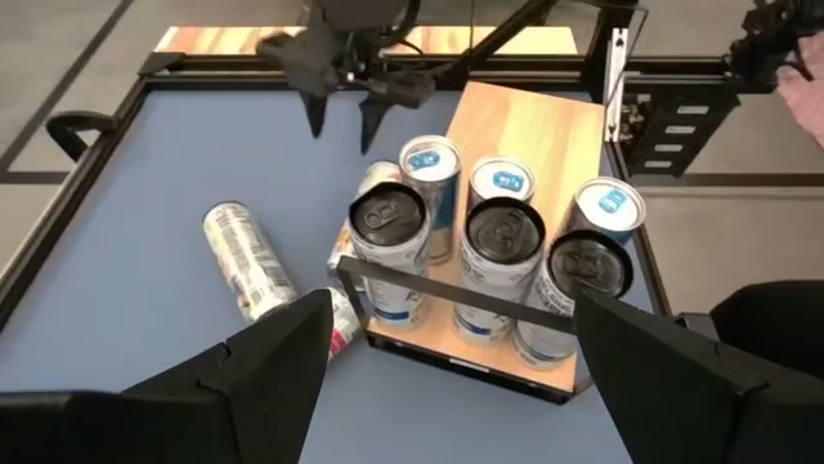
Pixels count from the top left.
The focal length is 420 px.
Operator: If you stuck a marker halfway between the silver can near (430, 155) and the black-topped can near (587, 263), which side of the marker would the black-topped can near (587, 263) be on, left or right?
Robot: right
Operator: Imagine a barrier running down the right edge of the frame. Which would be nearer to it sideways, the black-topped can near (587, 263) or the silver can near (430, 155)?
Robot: the black-topped can
